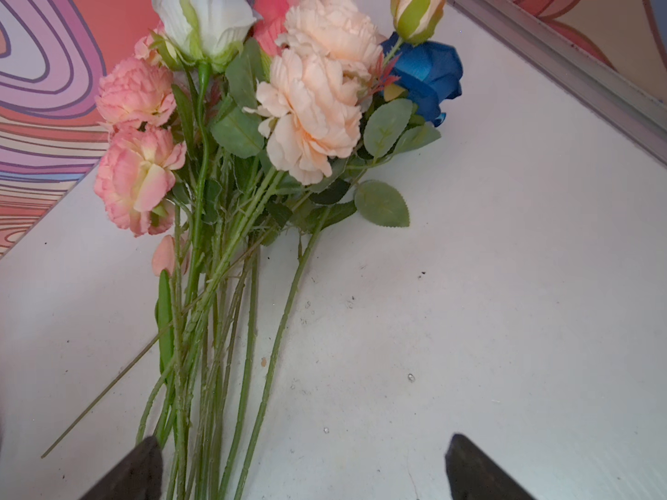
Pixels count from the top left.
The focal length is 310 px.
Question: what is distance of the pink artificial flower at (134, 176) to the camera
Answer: About 213 mm from the camera.

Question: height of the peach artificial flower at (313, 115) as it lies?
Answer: Its top is 126 mm up.

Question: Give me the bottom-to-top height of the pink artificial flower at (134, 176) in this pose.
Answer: It's 140 mm tall.

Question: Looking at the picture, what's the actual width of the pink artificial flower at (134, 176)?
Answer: Around 51 mm, I'd say.

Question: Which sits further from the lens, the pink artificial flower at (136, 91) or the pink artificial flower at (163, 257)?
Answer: The pink artificial flower at (163, 257) sits farther back.

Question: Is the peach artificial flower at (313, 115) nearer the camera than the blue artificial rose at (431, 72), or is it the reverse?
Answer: The peach artificial flower.

